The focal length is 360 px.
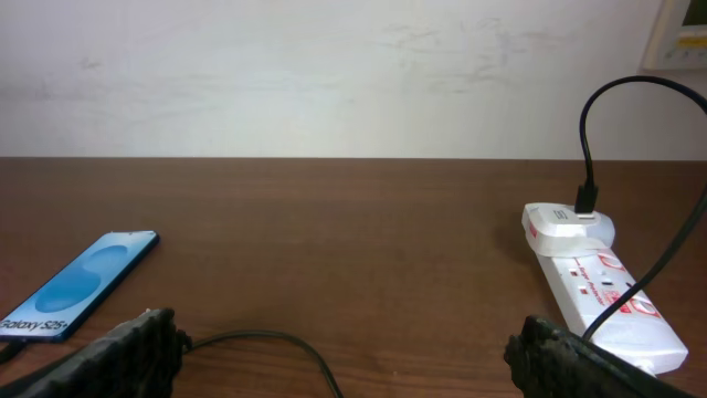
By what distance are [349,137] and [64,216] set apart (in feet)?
1.450

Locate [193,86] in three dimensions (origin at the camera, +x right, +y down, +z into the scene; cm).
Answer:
(-26.8, -19.0, 61.1)

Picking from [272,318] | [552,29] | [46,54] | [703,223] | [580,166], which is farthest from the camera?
[46,54]

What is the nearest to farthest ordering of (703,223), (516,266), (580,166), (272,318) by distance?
(272,318) < (516,266) < (703,223) < (580,166)

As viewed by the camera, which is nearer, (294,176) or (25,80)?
(294,176)

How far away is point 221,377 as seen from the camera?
27.4cm

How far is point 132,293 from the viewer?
360 millimetres

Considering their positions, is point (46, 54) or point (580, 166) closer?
point (580, 166)

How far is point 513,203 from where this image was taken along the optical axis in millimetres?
475

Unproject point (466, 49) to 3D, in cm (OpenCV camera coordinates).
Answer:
(17.2, -21.9, 52.6)

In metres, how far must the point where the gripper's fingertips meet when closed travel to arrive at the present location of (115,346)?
0.053

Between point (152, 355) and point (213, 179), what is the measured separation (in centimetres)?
54.2

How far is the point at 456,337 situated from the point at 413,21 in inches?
17.06

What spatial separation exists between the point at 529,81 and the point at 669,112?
0.706ft

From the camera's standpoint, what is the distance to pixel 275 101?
605mm

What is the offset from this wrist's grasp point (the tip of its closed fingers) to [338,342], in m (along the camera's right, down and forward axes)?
(-0.010, 0.085, 0.202)

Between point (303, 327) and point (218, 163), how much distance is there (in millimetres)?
432

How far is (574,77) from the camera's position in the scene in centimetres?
52.6

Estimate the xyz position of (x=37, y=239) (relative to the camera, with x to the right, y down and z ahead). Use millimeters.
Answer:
(-405, 54, 459)

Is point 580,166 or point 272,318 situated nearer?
point 272,318

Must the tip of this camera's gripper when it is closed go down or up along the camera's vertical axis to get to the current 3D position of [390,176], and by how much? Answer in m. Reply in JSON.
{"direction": "up", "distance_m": 0.069}

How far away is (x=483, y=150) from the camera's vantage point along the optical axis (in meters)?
0.599

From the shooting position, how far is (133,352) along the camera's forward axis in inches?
3.01

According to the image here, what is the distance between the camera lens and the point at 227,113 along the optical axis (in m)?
0.628

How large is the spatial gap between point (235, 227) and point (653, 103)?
0.630 metres

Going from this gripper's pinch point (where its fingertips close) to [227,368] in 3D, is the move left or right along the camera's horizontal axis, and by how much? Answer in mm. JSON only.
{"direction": "left", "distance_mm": 97}

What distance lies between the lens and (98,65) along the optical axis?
61.6cm
